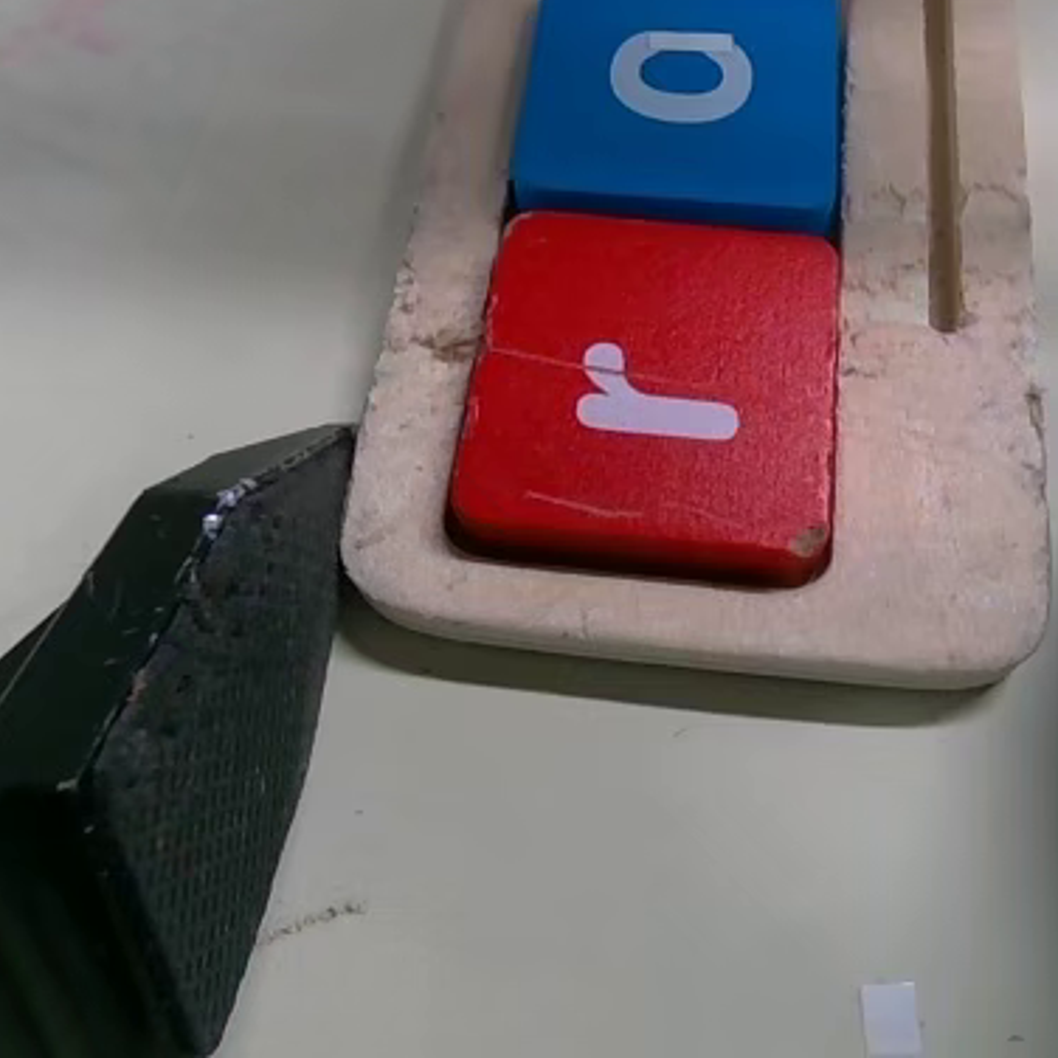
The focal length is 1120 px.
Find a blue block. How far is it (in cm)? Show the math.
Pixel: (685, 85)
Edges: (528, 81), (839, 105)
Apparent span = √((839 - 528)² + (105 - 81)²) = 312 px
Physical span ≈ 3.0 cm
Distance = focal length × physical span / apparent span = 1120 × 3.0 / 312 = 10.8 cm
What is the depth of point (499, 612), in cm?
9.0
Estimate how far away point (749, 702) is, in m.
0.097
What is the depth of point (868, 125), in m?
0.115
